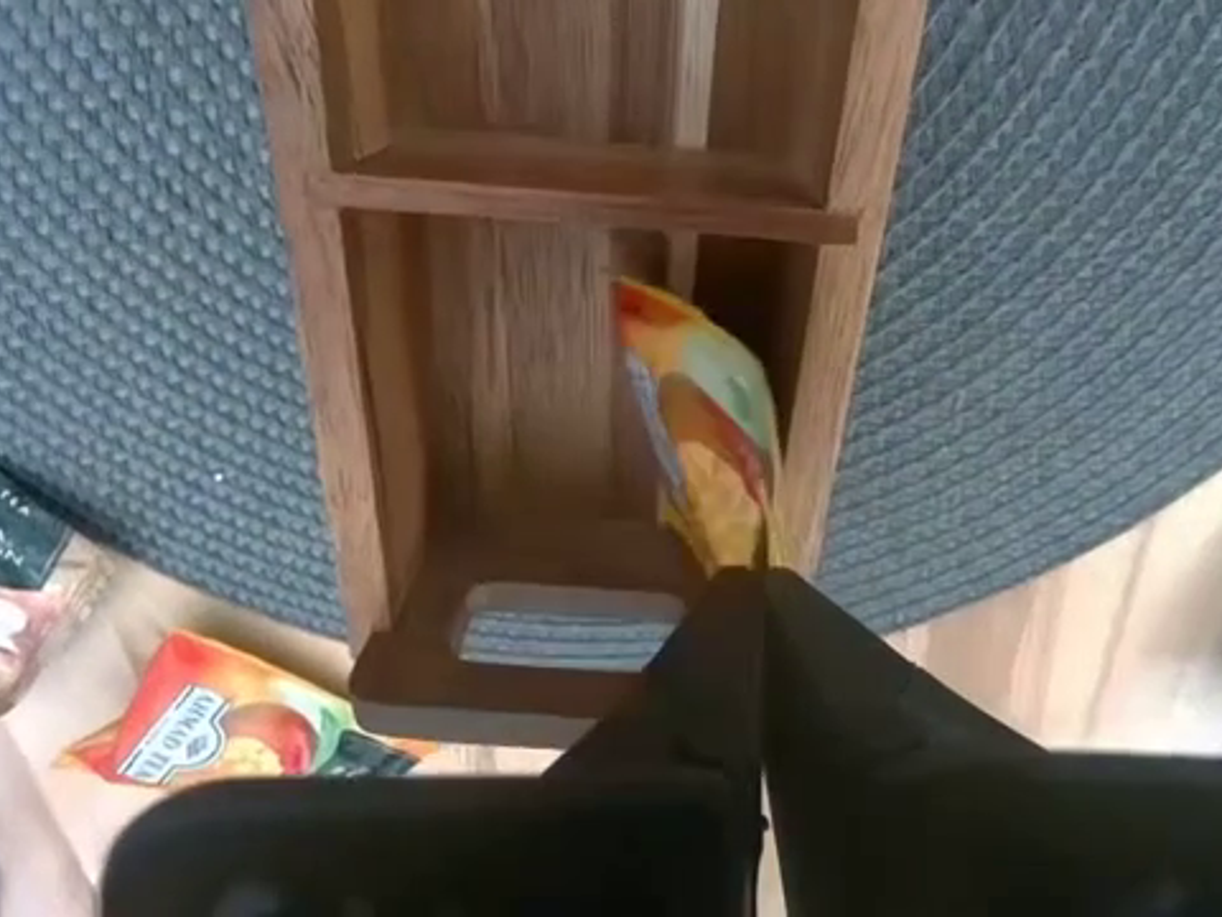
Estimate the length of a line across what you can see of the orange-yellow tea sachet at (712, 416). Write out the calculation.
Physical size ≈ 1.9 cm
Endpoints: (648, 433), (772, 402)
Size in the image = √((772 − 648)² + (433 − 402)²) = 128 px
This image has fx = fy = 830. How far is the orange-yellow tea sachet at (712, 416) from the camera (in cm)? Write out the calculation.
Distance from the camera = focal length × physical size / size in the image = 830 × 1.9 / 128 = 12.3 cm
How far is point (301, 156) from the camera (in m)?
0.098
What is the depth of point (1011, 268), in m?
0.158
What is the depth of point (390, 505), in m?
0.131
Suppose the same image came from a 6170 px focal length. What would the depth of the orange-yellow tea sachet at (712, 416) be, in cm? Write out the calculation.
Distance from the camera = focal length × physical size / size in the image = 6170 × 1.9 / 128 = 91.6 cm
